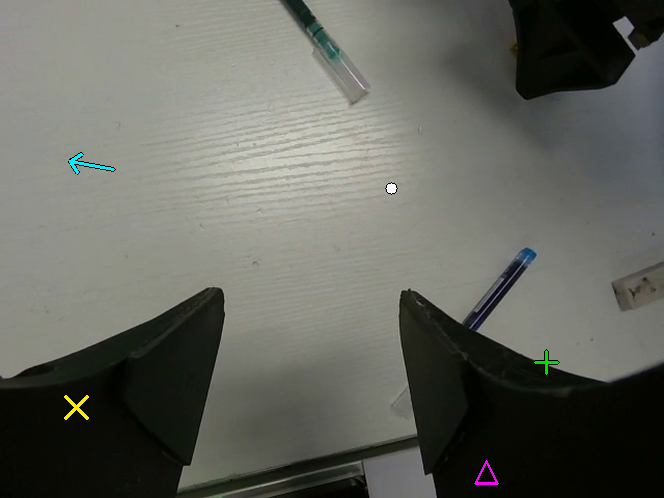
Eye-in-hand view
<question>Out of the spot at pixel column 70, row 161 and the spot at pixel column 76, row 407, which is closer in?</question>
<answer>I'd say the spot at pixel column 76, row 407.</answer>
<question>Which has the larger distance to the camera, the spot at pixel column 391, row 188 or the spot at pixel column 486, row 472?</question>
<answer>The farther one is the spot at pixel column 391, row 188.</answer>
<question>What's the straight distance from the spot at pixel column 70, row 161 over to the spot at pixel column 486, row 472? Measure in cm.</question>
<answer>I'd say 28.2 cm.</answer>
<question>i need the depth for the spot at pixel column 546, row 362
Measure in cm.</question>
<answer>Close to 28.3 cm.</answer>
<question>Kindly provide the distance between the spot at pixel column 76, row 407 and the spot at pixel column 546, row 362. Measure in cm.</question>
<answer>Estimated: 29.8 cm.</answer>
